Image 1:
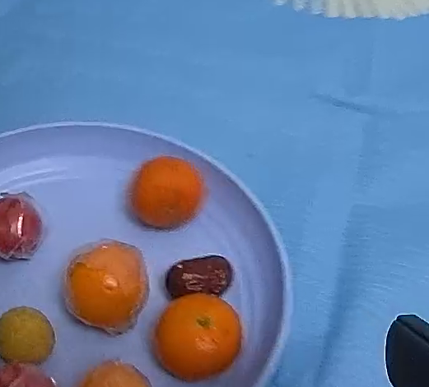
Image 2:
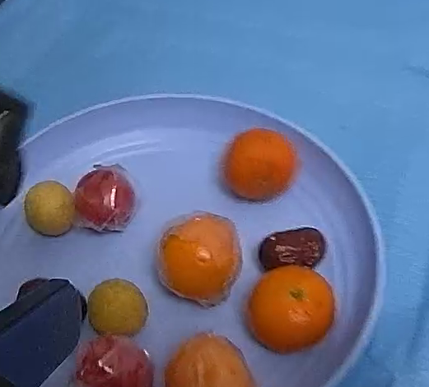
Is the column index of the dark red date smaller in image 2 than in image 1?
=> no
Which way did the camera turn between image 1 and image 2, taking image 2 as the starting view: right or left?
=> right
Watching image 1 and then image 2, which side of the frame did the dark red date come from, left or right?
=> left
